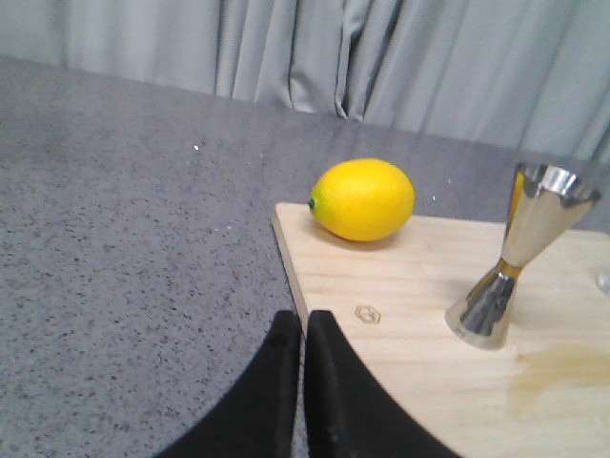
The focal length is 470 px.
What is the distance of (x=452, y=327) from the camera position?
31.2 cm

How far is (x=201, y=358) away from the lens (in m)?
0.267

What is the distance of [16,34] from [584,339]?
0.702 meters

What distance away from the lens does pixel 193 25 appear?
633 mm

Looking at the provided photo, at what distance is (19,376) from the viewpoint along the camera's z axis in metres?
0.233

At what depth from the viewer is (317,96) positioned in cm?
71.5

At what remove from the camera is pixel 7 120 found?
46.2cm

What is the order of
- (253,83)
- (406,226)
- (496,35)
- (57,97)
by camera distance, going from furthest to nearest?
(496,35)
(253,83)
(57,97)
(406,226)

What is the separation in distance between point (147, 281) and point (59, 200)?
11.6 cm

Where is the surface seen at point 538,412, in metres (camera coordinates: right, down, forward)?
(0.131, 0.114, 0.266)

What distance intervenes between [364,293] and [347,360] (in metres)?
0.240

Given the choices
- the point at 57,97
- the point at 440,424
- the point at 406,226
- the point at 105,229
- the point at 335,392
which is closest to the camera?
the point at 335,392

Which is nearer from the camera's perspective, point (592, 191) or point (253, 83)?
point (592, 191)

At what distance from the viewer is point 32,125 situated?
46.5cm

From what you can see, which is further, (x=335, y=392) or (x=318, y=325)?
(x=318, y=325)

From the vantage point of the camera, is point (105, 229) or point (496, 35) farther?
point (496, 35)

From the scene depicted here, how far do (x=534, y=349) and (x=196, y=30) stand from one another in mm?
551

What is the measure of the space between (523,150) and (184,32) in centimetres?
58.7

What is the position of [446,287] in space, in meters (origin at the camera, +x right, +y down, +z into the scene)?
(0.106, 0.059, 0.354)

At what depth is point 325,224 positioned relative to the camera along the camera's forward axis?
1.182 ft

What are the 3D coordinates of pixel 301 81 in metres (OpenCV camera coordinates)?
(-0.006, -0.191, 0.703)

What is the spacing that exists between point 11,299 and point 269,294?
6.07 inches

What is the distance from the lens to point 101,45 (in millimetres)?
638
